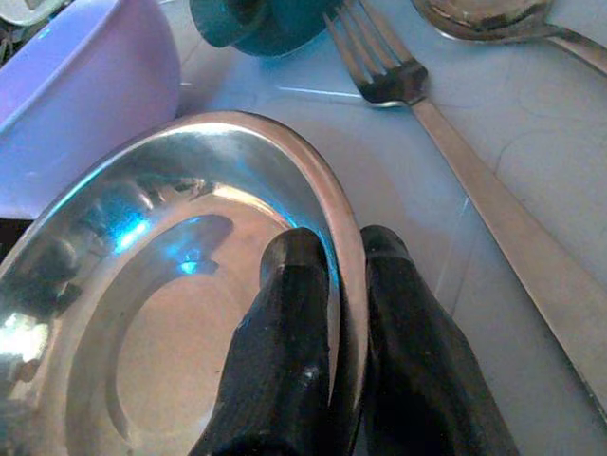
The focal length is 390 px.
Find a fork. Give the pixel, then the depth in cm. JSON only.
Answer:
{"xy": [447, 134], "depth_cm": 11.3}

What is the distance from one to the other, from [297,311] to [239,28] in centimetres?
13.3

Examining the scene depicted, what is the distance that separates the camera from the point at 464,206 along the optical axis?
10.5cm

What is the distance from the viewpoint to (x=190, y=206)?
0.506 ft

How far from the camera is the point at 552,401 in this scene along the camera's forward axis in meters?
0.075

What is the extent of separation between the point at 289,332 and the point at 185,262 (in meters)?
0.098

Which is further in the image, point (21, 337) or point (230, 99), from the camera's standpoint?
point (230, 99)

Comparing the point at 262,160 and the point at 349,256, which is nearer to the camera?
the point at 349,256

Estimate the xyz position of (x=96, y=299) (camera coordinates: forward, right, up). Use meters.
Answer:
(0.151, -0.082, -0.030)

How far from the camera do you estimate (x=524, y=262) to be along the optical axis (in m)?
0.086

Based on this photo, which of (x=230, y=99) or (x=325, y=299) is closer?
(x=325, y=299)

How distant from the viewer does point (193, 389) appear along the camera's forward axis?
11.7cm

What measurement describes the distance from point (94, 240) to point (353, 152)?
0.110 meters

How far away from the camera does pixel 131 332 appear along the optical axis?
14.1cm

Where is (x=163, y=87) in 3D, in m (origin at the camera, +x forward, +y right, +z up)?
(0.177, -0.065, 0.063)

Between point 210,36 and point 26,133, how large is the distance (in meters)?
0.081

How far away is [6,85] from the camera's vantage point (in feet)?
0.756

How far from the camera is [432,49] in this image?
13.3 centimetres
